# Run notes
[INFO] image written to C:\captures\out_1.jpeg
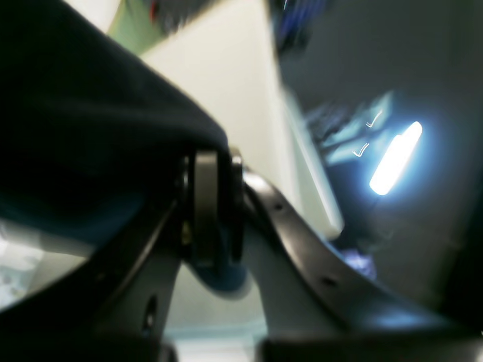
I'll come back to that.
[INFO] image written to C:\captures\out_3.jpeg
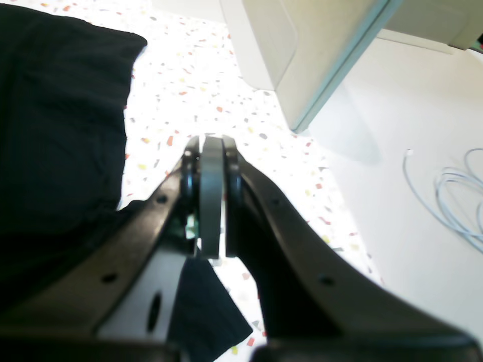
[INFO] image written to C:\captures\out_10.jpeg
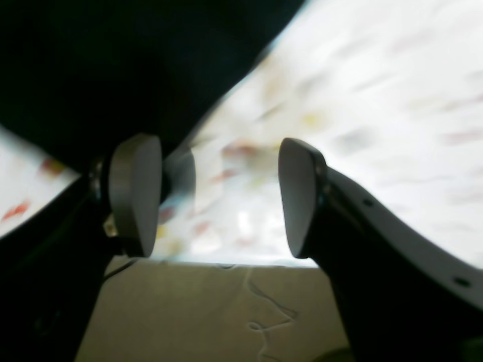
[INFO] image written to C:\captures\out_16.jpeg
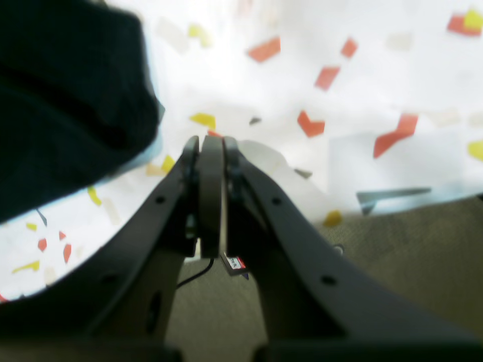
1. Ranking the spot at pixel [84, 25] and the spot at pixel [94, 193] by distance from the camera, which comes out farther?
The spot at pixel [94, 193]
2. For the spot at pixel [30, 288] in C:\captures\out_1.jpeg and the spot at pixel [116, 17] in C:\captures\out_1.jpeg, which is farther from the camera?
The spot at pixel [116, 17] in C:\captures\out_1.jpeg
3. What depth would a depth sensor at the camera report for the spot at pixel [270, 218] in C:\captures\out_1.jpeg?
3.0 inches
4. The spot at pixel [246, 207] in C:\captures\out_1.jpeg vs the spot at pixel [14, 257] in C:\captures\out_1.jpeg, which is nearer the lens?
The spot at pixel [246, 207] in C:\captures\out_1.jpeg
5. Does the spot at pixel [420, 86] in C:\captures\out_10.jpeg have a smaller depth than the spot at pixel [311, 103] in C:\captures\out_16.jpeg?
No
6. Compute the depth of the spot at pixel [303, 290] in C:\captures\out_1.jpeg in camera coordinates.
2.3 inches
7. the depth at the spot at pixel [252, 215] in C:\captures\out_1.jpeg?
3.3 inches
